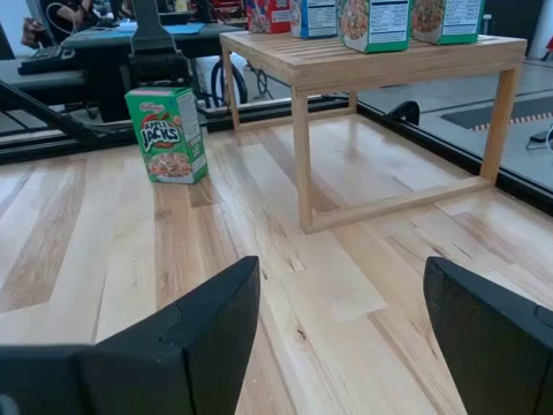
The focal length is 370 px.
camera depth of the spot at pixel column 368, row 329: 277 millimeters
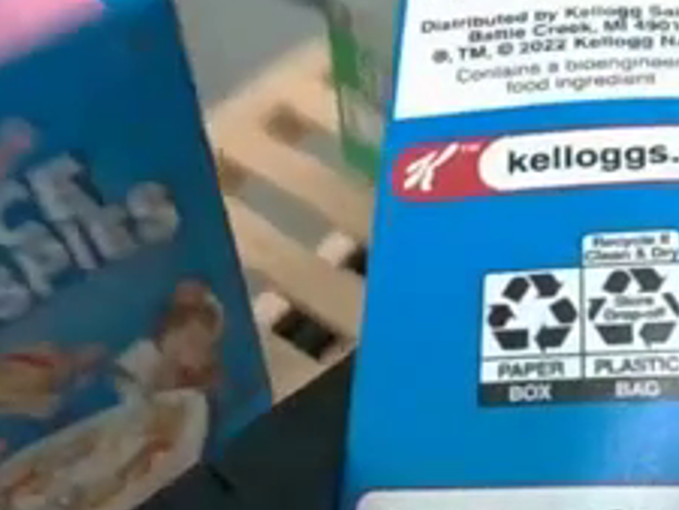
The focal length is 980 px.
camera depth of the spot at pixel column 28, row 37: 138 millimeters
